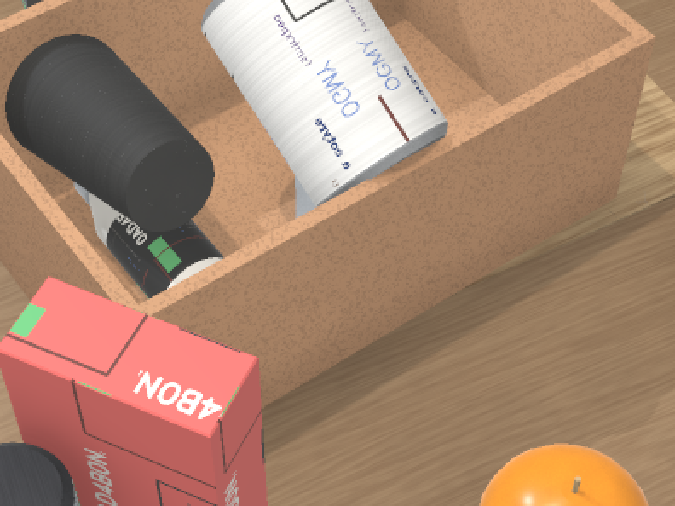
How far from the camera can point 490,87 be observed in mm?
865

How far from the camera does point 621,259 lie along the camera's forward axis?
799 mm

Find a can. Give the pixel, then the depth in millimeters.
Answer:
(321,70), 667 millimeters

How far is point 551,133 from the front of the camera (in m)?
0.731

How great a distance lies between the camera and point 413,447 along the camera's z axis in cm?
72.3

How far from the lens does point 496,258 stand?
78.4 centimetres

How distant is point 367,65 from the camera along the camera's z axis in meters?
0.671

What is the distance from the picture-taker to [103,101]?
2.334 ft

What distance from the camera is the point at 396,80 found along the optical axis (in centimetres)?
67.6

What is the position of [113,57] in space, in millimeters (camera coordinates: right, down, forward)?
(-114, -100, 752)
